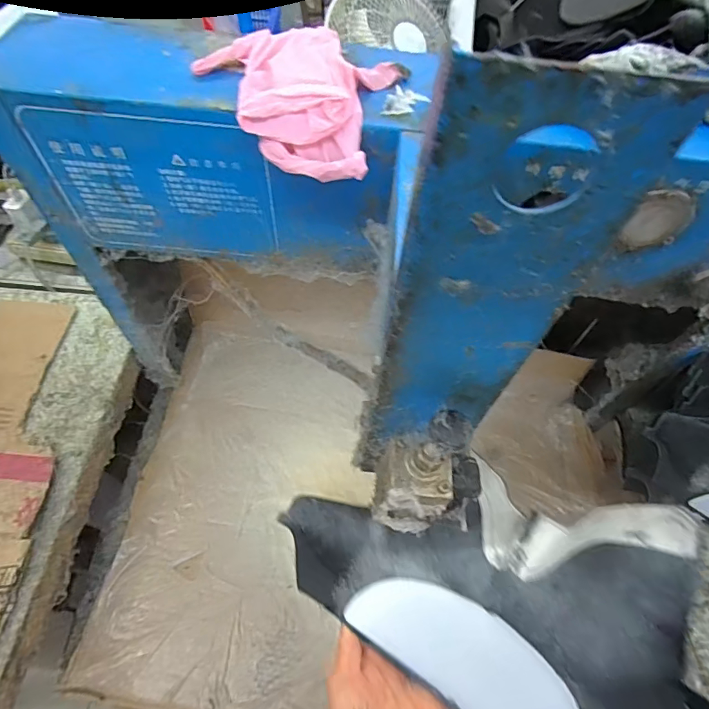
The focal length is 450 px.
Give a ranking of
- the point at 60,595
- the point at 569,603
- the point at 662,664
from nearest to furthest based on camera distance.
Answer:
1. the point at 662,664
2. the point at 569,603
3. the point at 60,595

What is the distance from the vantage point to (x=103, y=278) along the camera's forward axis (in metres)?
0.48

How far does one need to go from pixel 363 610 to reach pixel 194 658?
277 millimetres

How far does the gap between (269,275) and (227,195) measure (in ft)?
0.30

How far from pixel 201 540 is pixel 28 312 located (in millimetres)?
395

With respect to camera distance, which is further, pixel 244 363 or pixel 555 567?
pixel 244 363

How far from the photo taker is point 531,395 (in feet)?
2.25

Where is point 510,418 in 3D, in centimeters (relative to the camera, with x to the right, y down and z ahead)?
(23.6, 9.7, 68.2)

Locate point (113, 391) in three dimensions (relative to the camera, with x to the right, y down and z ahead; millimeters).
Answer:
(-308, 47, 577)

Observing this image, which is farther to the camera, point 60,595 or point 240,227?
point 60,595

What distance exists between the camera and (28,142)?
345 mm

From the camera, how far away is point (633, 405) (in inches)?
23.97

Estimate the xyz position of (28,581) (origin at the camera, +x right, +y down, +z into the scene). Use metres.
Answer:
(-0.334, 0.233, 0.464)

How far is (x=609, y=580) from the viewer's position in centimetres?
30.6

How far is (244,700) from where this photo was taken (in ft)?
1.64

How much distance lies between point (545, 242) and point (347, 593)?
0.34 meters

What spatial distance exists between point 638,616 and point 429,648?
0.494 ft

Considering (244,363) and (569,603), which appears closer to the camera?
(569,603)

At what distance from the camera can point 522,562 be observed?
1.185 ft

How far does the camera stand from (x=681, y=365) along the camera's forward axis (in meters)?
0.51

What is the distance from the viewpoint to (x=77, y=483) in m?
0.52

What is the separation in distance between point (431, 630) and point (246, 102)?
0.41 m

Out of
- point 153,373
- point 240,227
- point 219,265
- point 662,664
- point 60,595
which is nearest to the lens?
point 662,664
